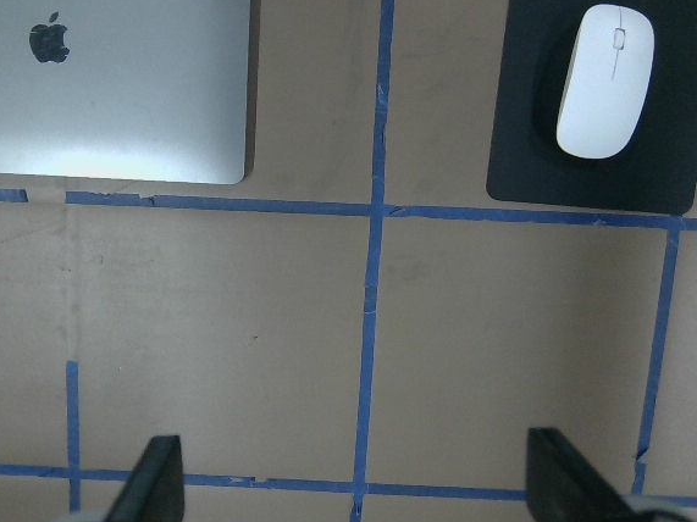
Which would be the incorrect pick if the instruction was 'take the one on the right in this view', the silver-grey notebook or the white mouse?
=> the silver-grey notebook
Reading the picture like a line of English text, which of the white mouse or the silver-grey notebook would you reach first?
=> the silver-grey notebook
